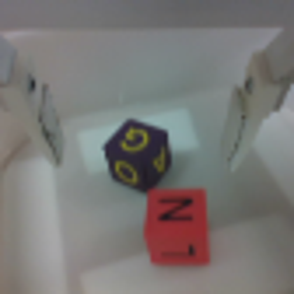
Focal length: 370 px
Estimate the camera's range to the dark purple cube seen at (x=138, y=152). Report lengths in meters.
Approximately 0.232 m.
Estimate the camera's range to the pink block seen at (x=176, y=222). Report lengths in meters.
Approximately 0.194 m.
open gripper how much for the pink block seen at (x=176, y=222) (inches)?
Approximately 1.2 in.
